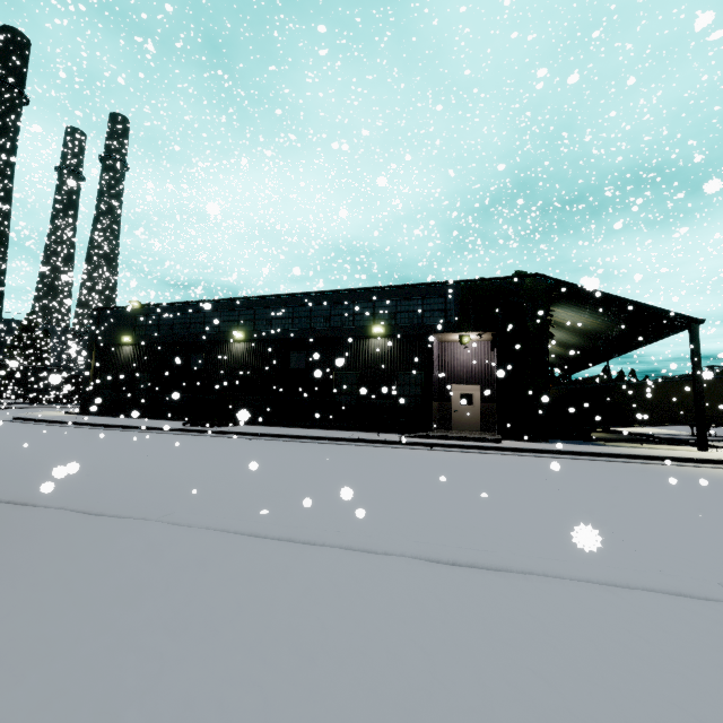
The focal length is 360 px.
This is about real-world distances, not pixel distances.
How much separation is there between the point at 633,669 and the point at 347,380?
18.2m

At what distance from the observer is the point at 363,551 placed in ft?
11.4

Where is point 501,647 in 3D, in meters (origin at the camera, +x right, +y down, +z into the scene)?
(0.83, 1.70, 2.14)

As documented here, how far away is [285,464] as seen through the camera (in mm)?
9883

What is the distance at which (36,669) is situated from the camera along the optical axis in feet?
6.11

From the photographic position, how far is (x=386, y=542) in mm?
3635

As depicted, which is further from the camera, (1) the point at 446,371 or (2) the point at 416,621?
(1) the point at 446,371

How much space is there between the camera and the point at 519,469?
10414 millimetres

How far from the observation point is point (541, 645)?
217cm

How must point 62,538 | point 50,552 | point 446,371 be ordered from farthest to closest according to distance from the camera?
point 446,371 > point 62,538 > point 50,552

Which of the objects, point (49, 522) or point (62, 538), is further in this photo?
point (49, 522)

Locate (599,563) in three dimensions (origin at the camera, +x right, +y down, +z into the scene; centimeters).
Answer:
(266, 226, 405)

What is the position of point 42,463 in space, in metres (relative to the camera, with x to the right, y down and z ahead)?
(-7.87, 2.52, 8.91)

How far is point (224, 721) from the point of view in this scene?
159 cm

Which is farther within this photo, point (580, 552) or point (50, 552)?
point (580, 552)

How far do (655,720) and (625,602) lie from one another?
1.21 meters

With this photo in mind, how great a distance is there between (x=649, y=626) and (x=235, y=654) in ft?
8.70

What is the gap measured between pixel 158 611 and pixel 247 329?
2135cm

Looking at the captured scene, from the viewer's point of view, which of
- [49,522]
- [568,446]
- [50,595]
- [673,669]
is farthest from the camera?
[568,446]

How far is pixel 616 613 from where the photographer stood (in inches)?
101

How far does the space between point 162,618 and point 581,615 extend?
2.82 metres

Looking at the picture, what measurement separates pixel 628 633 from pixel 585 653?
466 mm

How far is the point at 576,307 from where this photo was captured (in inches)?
748
